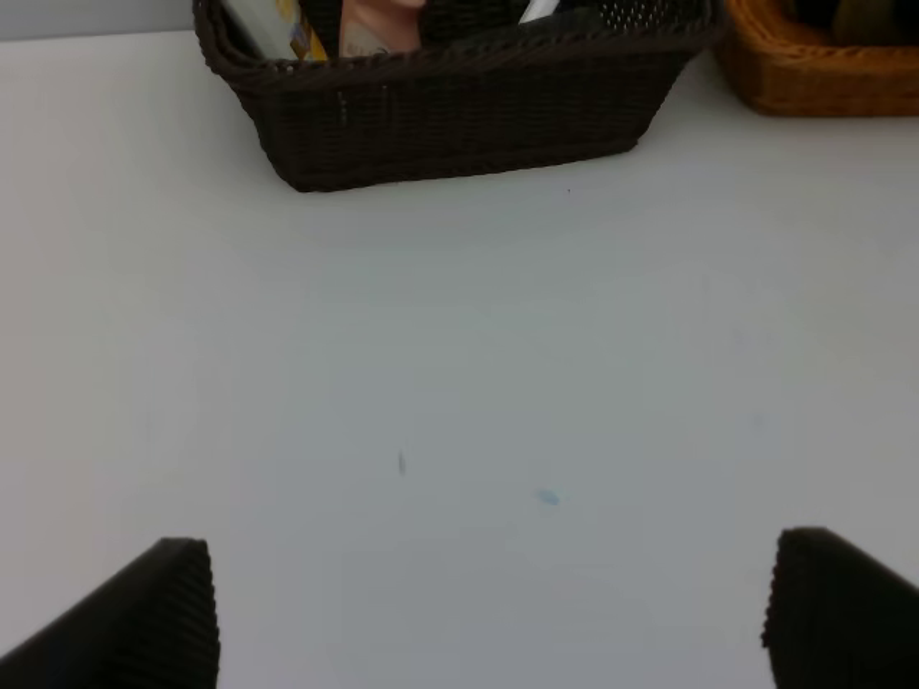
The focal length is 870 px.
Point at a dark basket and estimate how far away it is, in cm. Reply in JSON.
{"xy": [460, 108], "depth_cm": 39.4}
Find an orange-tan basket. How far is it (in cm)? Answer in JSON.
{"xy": [819, 79], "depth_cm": 45.3}
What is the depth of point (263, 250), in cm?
40.5
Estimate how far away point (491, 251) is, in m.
0.414
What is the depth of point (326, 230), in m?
0.416
